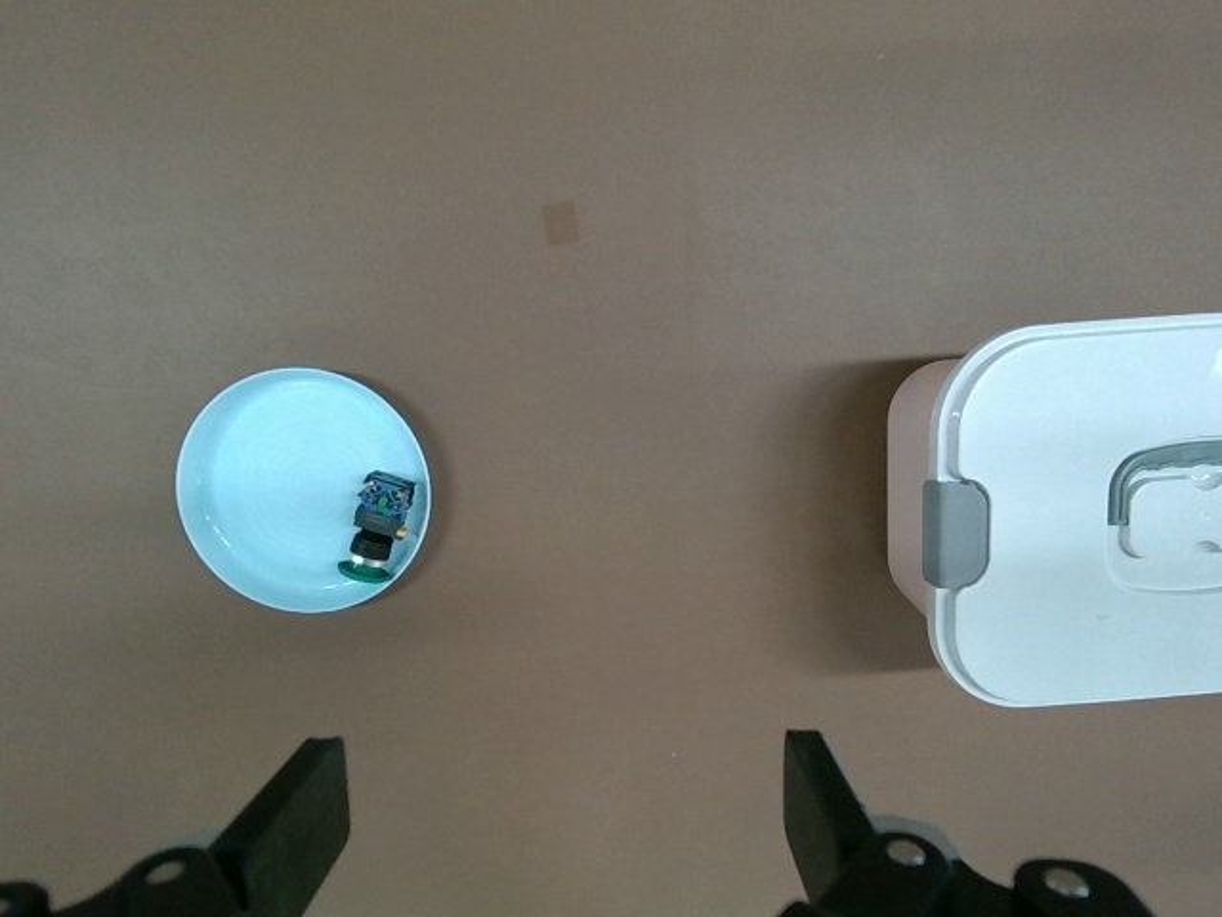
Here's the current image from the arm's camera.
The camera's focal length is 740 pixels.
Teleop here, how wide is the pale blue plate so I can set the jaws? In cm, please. 18.6cm.
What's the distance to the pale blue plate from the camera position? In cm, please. 56.0cm.
